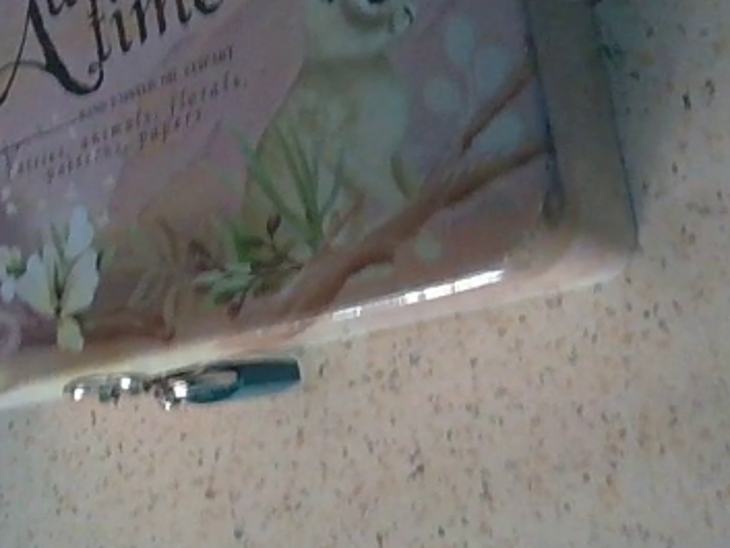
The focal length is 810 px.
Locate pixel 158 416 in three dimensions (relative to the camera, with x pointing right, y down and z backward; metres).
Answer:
(-0.073, 0.052, -0.298)

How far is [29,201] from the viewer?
20.7 centimetres

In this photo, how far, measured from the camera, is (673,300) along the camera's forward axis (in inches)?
8.25

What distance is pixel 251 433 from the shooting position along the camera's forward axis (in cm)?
27.7

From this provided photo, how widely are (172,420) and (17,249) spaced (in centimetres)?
10.5

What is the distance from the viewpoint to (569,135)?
0.154 metres

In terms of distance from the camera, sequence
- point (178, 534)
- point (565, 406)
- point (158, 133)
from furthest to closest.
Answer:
point (178, 534), point (565, 406), point (158, 133)

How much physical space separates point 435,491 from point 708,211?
4.48 inches

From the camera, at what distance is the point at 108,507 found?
308mm

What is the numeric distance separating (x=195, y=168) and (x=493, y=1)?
72mm

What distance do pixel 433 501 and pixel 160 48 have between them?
0.145 m

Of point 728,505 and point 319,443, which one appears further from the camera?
point 319,443

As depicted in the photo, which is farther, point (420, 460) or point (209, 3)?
point (420, 460)

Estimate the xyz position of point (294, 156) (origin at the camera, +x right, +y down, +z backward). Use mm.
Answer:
(-13, -23, -168)

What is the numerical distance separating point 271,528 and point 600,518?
113 mm

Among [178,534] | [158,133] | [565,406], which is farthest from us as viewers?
[178,534]

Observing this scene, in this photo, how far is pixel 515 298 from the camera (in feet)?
0.757

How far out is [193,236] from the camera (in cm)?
18.1

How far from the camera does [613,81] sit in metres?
0.221

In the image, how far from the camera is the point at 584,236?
0.514 ft

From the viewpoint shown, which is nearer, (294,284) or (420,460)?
(294,284)

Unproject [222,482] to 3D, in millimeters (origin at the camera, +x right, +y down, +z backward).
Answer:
(-49, 72, -283)
